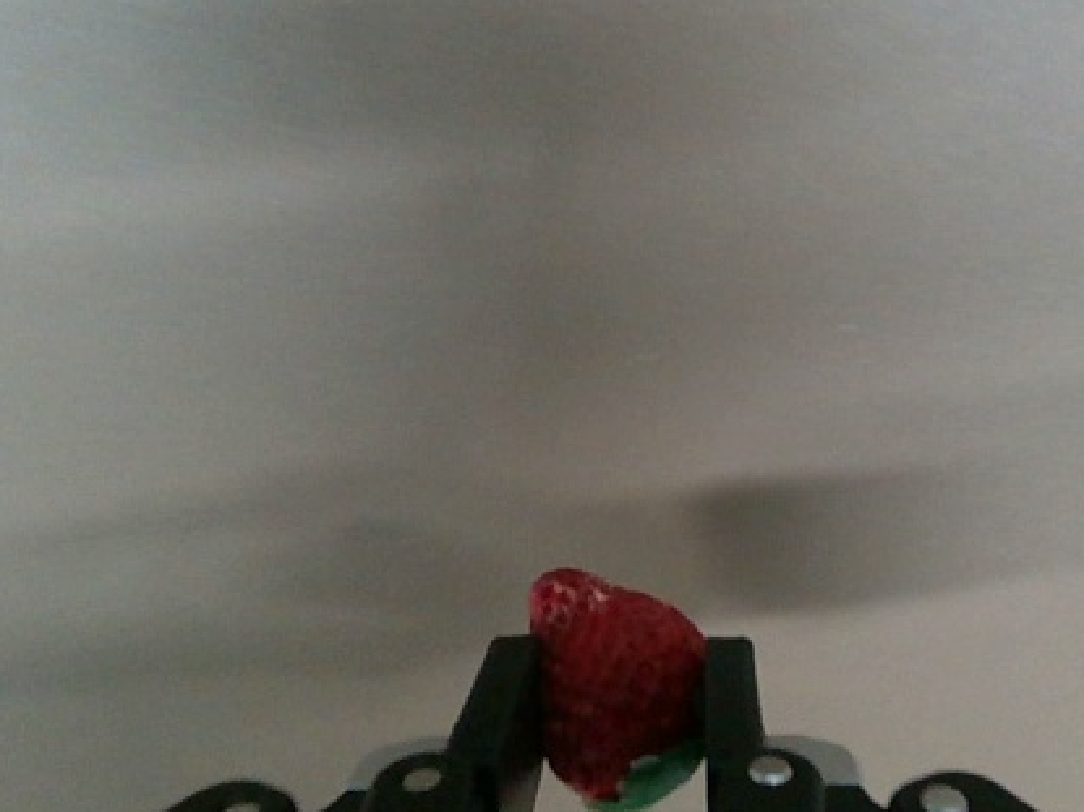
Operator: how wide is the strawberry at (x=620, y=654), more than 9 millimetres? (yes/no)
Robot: Yes
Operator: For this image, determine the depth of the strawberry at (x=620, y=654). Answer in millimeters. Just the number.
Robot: 147
